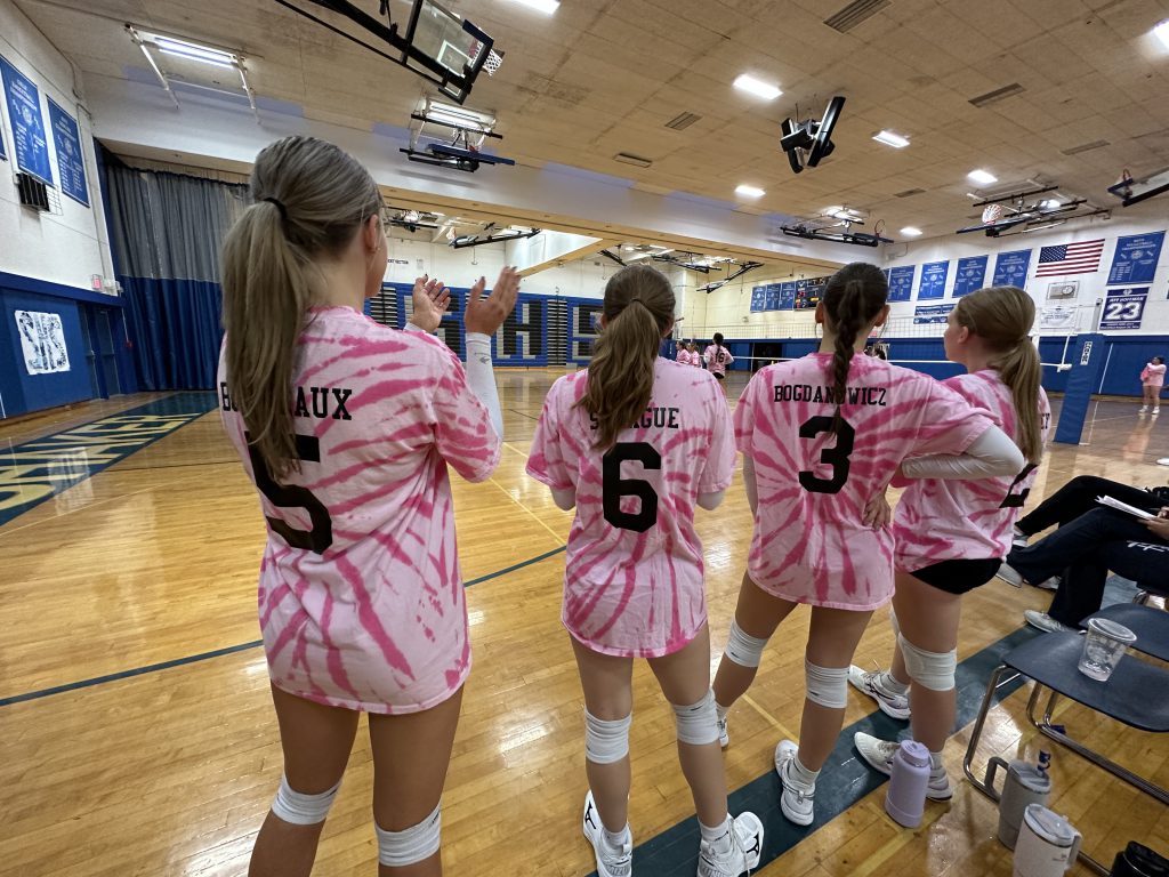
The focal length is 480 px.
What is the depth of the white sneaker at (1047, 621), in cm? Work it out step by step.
Opposite edges: (1025, 611), (1073, 630)
Physical span parallel to the image plane ≈ 29.0 cm
Span in the image = sqrt((1073 - 1025)^2 + (630 - 611)^2) = 52 px
Distance from the camera = focal length * physical span / span in the image = 480 * 29.0 / 52 = 267.7 cm
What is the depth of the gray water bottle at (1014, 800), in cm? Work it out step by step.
Opposite edges: (1014, 759), (1014, 848)
Physical span parallel to the image plane ≈ 26.9 cm
Span in the image = 848 - 759 = 89 px
Distance from the camera = focal length * physical span / span in the image = 480 * 26.9 / 89 = 145.1 cm
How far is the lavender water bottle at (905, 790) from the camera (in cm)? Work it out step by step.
Opposite edges: (915, 741), (901, 826)
Physical span parallel to the image plane ≈ 27.4 cm
Span in the image = sqrt((915 - 901)^2 + (826 - 741)^2) = 86 px
Distance from the camera = focal length * physical span / span in the image = 480 * 27.4 / 86 = 152.9 cm
